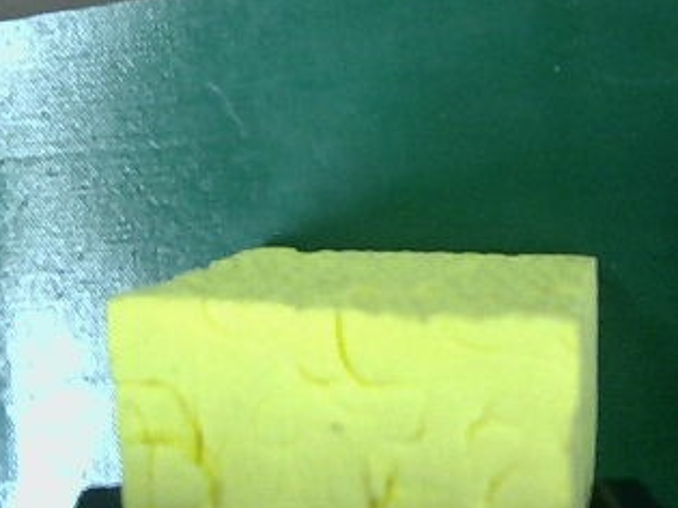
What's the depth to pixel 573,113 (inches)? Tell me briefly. Roughly 7 inches.
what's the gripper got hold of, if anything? a yellow foam-like block
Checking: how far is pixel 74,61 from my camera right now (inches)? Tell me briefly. 7 inches from the camera.
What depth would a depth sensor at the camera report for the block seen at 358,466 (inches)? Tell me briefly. 5 inches, roughly.
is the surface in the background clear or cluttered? clear
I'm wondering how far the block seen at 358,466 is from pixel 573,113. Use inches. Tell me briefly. About 3 inches.
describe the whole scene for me A yellow, foam-like block with creases on its front face fills the lower part of the view, with dark gripper tips just showing on either side of it. Behind it is a plain dark green surface with a bright glare on the left. Nothing else is clearly visible on the surface.
